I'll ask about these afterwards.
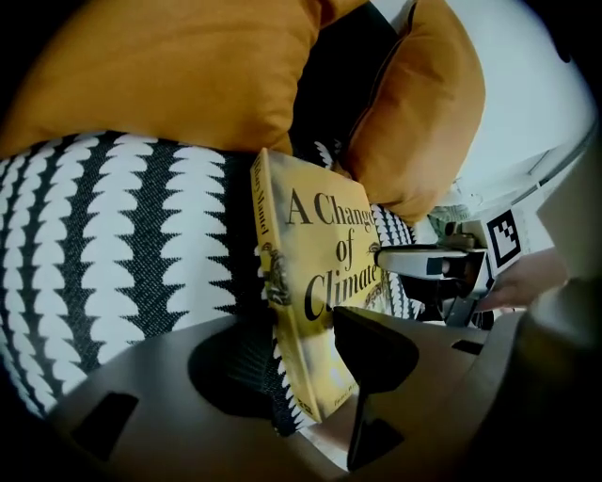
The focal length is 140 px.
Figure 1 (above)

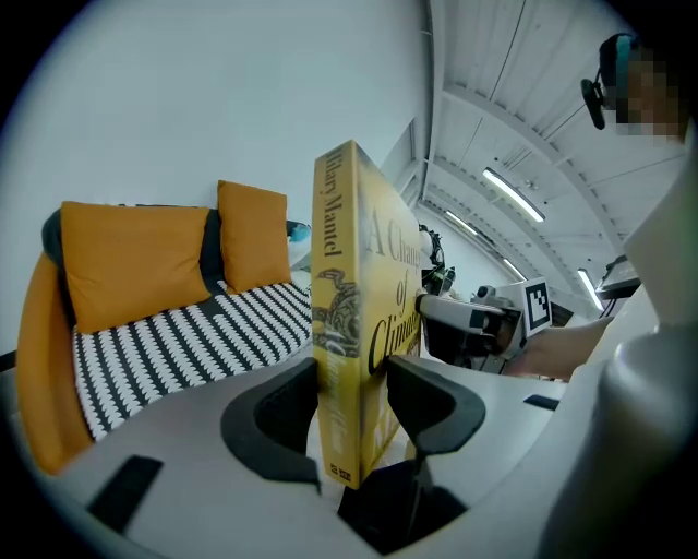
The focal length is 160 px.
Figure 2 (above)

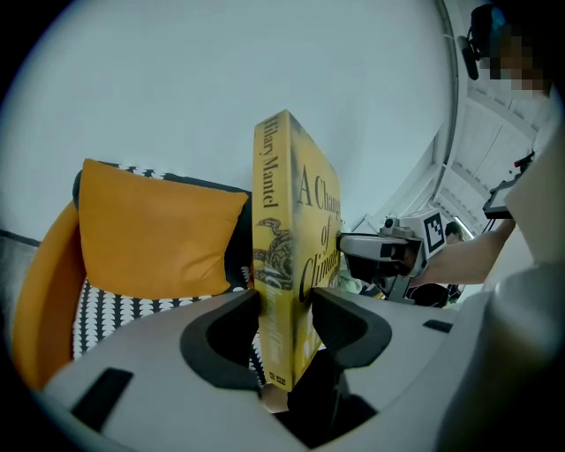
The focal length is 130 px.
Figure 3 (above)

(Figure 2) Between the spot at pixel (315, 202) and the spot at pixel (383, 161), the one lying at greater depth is the spot at pixel (383, 161).
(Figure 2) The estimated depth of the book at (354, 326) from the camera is 4 inches.
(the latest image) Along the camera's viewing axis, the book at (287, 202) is 4 inches out.
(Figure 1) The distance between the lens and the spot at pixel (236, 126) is 4 inches.
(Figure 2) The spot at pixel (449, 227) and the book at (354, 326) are 213 inches apart.
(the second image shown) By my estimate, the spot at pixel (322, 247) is 4 inches from the camera.
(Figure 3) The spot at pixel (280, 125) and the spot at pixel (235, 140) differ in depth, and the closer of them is the spot at pixel (280, 125).
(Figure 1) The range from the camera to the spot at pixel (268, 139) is 5 inches.
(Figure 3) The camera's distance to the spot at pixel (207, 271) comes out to 14 inches.
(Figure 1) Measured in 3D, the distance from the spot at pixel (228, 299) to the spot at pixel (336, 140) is 13 inches.
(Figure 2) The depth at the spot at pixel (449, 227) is 171 inches.
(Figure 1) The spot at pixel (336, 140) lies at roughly 10 inches from the camera.
